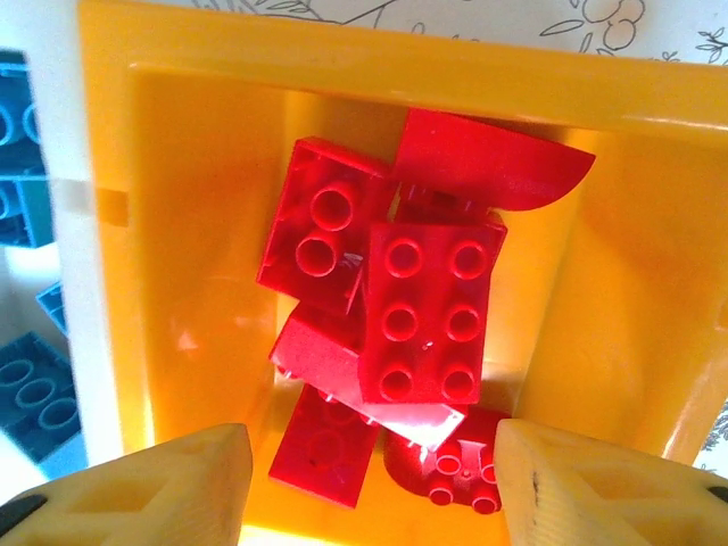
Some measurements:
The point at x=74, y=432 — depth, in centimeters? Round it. 16 centimeters
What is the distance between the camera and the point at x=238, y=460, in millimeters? 86 millimeters
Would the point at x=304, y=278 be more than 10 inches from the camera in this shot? no
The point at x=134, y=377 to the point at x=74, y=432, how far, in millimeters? 89 millimeters
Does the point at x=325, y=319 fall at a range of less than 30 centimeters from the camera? yes
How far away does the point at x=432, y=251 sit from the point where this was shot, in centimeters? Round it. 11 centimeters
